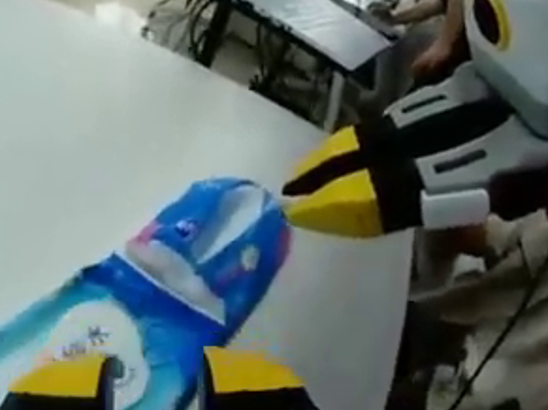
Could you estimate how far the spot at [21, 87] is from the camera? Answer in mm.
392

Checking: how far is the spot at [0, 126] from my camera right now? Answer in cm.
33.7

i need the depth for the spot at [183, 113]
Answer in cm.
48.2

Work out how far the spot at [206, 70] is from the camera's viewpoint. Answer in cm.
59.0

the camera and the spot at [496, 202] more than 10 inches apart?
no

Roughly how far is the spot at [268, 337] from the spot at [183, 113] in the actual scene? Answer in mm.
299

